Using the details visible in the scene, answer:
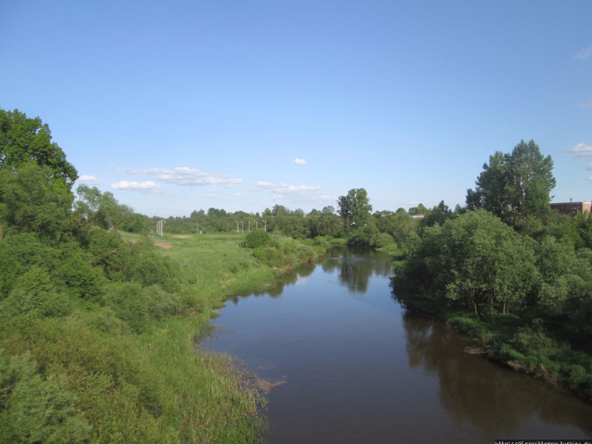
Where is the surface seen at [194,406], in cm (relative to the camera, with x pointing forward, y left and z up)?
(1236, 324, -592)

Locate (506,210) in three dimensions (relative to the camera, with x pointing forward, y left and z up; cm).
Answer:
(3681, -2003, 109)

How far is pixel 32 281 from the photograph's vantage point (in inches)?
629

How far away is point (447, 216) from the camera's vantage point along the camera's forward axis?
46585 millimetres

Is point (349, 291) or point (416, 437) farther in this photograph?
point (349, 291)

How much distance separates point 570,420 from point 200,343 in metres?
16.1

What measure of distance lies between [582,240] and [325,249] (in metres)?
50.8

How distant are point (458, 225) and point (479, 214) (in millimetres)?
3689

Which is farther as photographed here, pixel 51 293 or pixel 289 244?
pixel 289 244

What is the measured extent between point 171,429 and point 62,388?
3.26 metres

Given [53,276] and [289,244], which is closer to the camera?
[53,276]

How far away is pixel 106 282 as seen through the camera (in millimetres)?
20797

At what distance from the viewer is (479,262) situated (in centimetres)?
2184

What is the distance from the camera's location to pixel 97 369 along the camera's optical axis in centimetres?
1008

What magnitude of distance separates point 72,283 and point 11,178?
6264 millimetres

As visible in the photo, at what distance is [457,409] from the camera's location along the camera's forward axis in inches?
570

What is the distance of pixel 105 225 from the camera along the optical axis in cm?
2375

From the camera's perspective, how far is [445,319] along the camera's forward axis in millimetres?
25418

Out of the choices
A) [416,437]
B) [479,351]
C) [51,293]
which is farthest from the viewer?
[479,351]

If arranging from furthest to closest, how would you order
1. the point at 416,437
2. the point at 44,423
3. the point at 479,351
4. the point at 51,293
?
the point at 479,351 → the point at 51,293 → the point at 416,437 → the point at 44,423

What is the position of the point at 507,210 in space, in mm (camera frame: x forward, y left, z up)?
(36716, -20110, 1039)

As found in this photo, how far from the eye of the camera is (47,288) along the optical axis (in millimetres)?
16437

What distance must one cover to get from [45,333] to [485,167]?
40686mm
